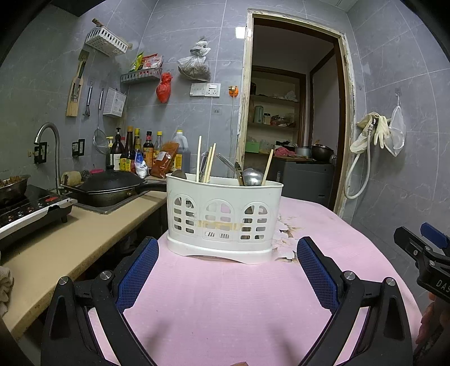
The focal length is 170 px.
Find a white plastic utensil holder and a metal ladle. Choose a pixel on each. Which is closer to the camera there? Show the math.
White plastic utensil holder: pixel (223, 218), depth ≈ 24.6 cm
Metal ladle: pixel (251, 176), depth ≈ 29.7 cm
Compare the depths: 24.6 < 29.7
Closer to the camera: white plastic utensil holder
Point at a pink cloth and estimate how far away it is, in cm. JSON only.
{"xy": [225, 296], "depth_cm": 18.5}
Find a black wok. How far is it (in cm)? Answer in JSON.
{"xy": [112, 186], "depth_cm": 48.7}
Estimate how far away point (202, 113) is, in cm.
90.3
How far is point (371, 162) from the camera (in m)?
0.781
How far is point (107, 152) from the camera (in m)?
0.783
